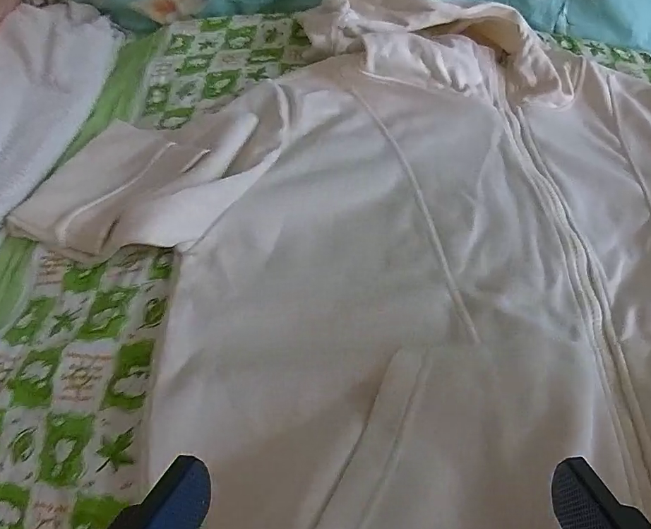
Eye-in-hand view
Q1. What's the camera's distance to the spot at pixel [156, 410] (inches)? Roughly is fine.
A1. ~7 inches

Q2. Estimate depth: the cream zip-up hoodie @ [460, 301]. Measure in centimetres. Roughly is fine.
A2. ~22 centimetres

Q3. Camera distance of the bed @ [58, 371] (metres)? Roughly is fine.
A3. ~0.22 metres

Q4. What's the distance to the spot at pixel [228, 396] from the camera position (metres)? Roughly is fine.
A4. ~0.19 metres

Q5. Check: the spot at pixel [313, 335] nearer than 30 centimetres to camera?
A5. yes

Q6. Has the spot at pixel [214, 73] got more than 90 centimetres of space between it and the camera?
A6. no

